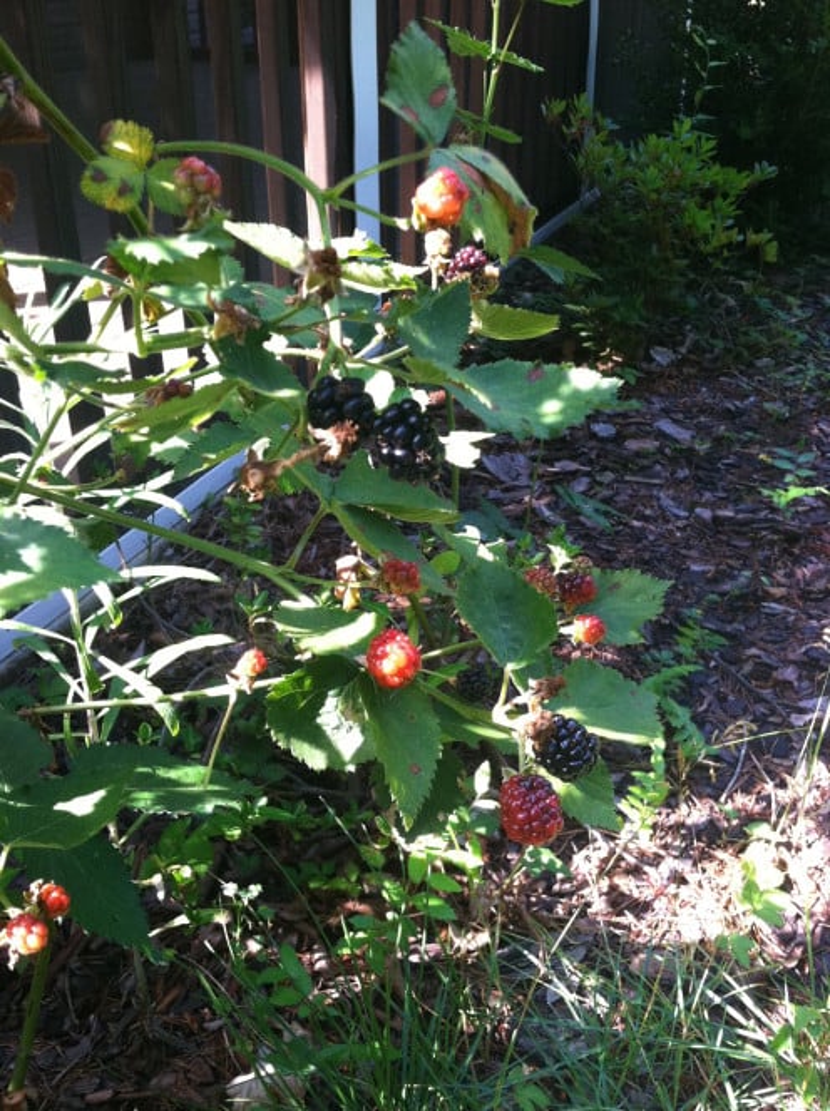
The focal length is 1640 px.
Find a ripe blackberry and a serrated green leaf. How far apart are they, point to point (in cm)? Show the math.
Ripe blackberry: at (407, 442), depth ≈ 48.3 cm
Serrated green leaf: at (532, 395), depth ≈ 45.7 cm
Difference across the image ≈ 3.7 cm
Depth difference = 48.3 − 45.7 = 2.6 cm
Distance = √(difference across the image² + depth difference²) = √(3.7² + 2.6²) = 4.5 cm
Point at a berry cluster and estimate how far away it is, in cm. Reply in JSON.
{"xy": [385, 427], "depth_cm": 48.0}
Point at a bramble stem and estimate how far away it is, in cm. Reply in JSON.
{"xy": [30, 1018], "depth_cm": 55.4}
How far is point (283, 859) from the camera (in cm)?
74.9
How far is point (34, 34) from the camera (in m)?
0.848
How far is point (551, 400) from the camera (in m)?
0.456
